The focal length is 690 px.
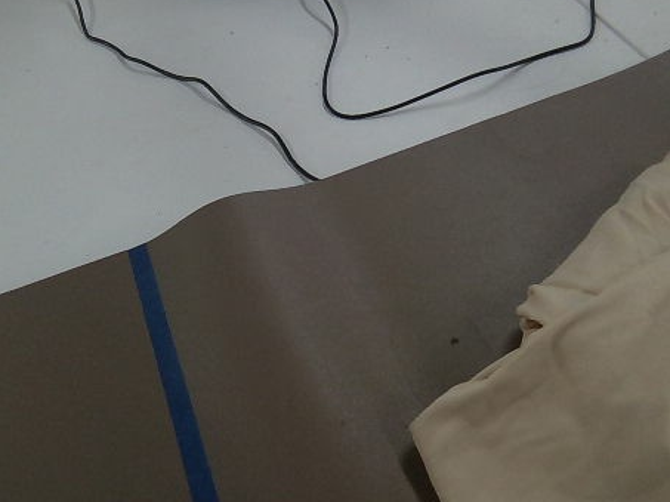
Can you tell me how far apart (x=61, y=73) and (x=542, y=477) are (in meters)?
0.559

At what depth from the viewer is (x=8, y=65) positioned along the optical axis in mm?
648

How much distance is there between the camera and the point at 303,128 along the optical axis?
1.814 ft

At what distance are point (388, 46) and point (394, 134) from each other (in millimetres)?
111

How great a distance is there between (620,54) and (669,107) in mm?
220

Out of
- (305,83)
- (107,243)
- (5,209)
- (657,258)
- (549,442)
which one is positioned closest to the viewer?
(549,442)

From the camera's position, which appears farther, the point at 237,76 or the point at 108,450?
the point at 237,76

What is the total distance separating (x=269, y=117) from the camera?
1.853 feet

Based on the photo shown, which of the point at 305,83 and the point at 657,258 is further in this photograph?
the point at 305,83

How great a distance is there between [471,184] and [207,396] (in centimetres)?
16.8

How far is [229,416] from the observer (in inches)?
11.28

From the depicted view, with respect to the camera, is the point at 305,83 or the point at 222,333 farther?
the point at 305,83

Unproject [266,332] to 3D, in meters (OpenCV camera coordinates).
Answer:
(-0.031, 0.037, 0.310)

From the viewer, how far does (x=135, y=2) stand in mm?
695

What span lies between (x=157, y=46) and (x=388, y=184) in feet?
1.241

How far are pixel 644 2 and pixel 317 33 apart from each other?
282mm

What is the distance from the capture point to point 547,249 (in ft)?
1.074

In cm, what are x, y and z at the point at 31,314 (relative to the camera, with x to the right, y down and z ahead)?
(-14.9, 3.1, 33.0)

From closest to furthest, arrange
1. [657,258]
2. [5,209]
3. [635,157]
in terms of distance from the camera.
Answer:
1. [657,258]
2. [635,157]
3. [5,209]

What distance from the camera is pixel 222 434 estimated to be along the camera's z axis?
281 mm

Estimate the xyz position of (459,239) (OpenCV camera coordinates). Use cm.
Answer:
(5.9, -0.6, 33.4)

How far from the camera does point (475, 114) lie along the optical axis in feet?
1.787

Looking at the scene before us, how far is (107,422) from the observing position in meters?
0.290
